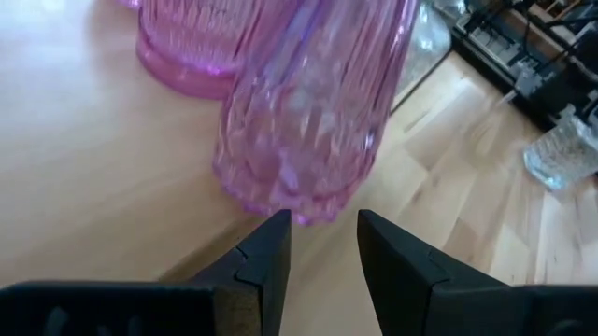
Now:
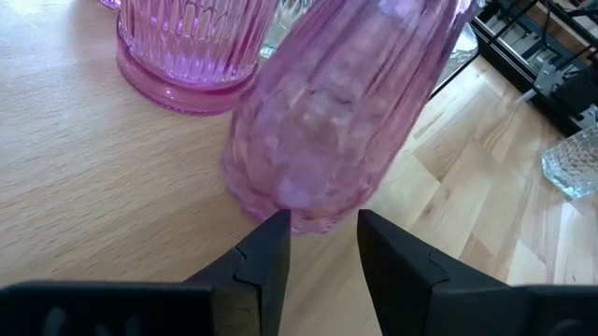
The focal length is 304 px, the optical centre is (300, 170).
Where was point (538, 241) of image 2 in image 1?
[522, 225]
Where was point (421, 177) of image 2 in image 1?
[411, 167]
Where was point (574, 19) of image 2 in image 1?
[552, 29]
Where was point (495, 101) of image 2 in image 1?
[479, 101]
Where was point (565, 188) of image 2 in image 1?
[546, 179]
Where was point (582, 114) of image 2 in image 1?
[560, 113]
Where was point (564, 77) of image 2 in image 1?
[543, 80]
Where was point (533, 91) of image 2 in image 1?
[513, 93]
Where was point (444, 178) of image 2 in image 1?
[432, 168]
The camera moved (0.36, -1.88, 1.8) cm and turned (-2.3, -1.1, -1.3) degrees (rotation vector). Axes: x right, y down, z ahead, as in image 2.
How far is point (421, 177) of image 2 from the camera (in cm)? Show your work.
Match in image 1: (411, 167)
Lens distortion: small
With the camera's turn undone = (411, 167) rotated by (2.3, 1.1, 1.3) degrees = (418, 157)
Parallax in y = 157 − 177 = -20 px
Pixels from centre = 157 − 170 = -13 px
Depth = (focal length × move down − pixels from centre × move ahead) ÷ parallax = (304 × (-1.88) − (-13) × 1.8) ÷ (-20) = (-571.52 − (-23.4)) ÷ (-20) = -548.12 ÷ (-20) = 27.4 cm
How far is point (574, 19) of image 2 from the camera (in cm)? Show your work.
Match in image 1: (552, 29)
Lens distortion: small
With the camera's turn undone = (552, 29) rotated by (2.3, 1.1, 1.3) degrees = (571, 17)
Parallax in x = 571 − 574 = -3 px, too small to triangulate
Depth ≈ 123.1 cm
